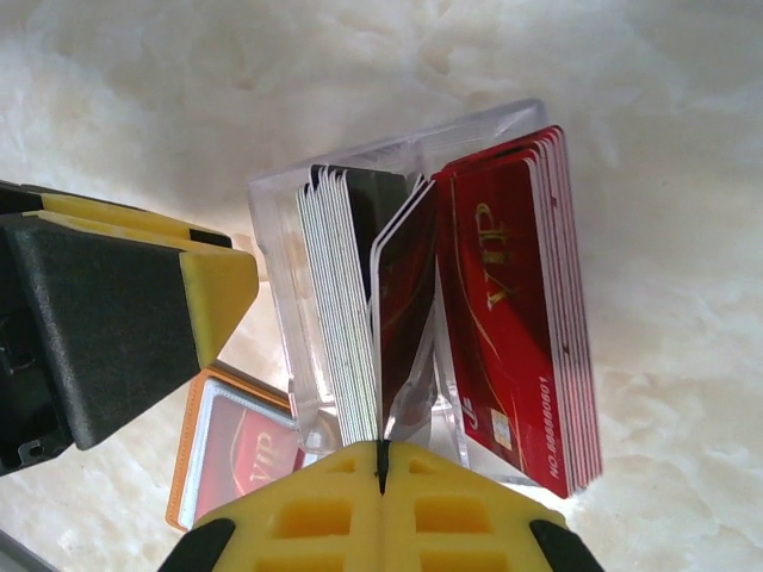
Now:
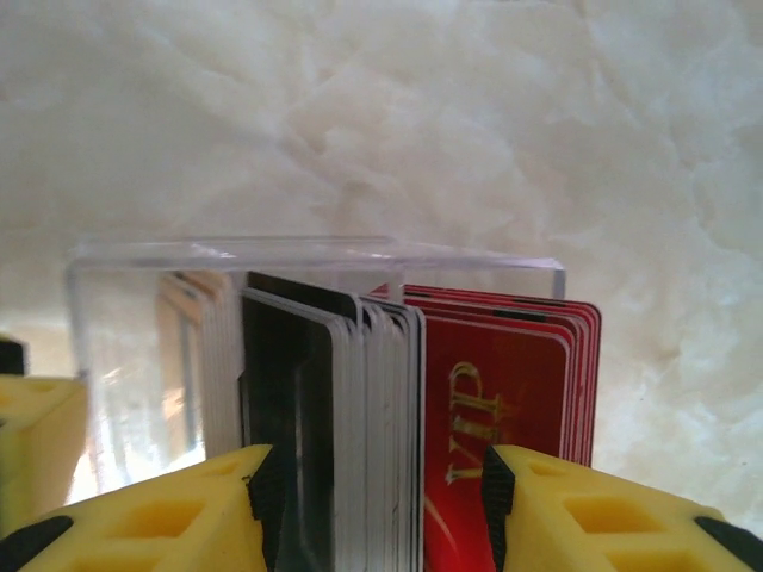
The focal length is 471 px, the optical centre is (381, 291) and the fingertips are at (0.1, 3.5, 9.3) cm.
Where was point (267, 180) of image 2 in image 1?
[406, 106]
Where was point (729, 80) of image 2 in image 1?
out of view
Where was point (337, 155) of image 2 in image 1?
[459, 72]
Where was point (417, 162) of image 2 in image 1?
[530, 61]
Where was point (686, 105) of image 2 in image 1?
out of view
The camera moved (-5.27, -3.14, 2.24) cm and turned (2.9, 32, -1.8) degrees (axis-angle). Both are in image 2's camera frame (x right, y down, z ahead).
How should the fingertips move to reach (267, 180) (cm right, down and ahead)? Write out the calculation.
In image 1: (406, 106)
Lens distortion: small
Corrected for the turn = (406, 106) rotated by (-2.9, -32, 1.8) degrees = (129, 107)
Shift in x = 129 − 267 = -138 px
Pixels from centre = 129 − 381 = -252 px
Depth = (focal length × move right − pixels from centre × move ahead) ÷ shift = (471 × (-5.27) − (-252) × 2.24) ÷ (-138) = (-2482.17 − (-564.48)) ÷ (-138) = -1917.69 ÷ (-138) = 13.9 cm
Right of the camera = (x − centre x) × depth ÷ focal length = (267 − 381) × 13.9 ÷ 471 = -3.4 cm
Down from the camera = (y − centre y) × depth ÷ focal length = (180 − 291) × 13.9 ÷ 471 = -3.3 cm
From the fingertips = (right, down, depth) − fingertips = (-3.4, -3.3, 13.9) − (0.1, 3.5, 9.3) = (-3.5, -6.8, 4.6) cm
Is that point where the fingertips would close? no
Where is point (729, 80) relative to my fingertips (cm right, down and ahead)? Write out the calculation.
In image 1: out of view, so can't triangulate
Depth by eye ≈ 16.7 cm
Right of the camera ≈ 12.5 cm
Down from the camera ≈ -7.6 cm
From the fingertips = (right, down, depth) − fingertips = (12.5, -7.6, 16.7) − (0.1, 3.5, 9.3) = (12.4, -11.1, 7.4) cm
Is that point where the fingertips would close? no
